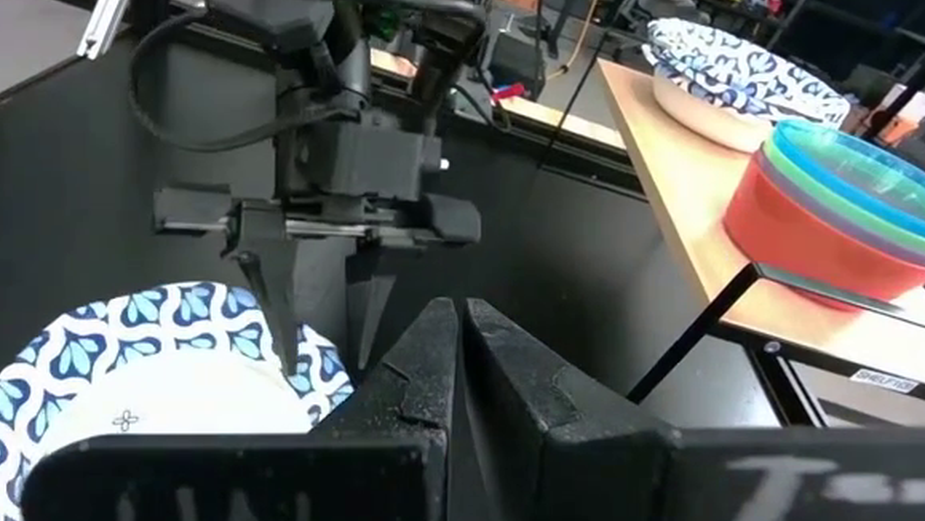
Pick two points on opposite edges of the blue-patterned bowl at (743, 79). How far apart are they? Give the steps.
Physical size ≈ 16.6 cm
Edges: (650, 38), (842, 121)
Apparent size = √((842 − 650)² + (121 − 38)²) = 209 px
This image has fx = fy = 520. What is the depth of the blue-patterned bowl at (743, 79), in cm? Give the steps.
Depth = focal length × physical size / apparent size = 520 × 16.6 / 209 = 41.3 cm
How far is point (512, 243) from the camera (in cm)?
51.7
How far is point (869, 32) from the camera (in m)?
3.32
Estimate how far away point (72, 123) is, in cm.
46.7
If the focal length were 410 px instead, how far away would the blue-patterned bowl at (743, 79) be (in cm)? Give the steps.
Depth = focal length × physical size / apparent size = 410 × 16.6 / 209 = 32.6 cm
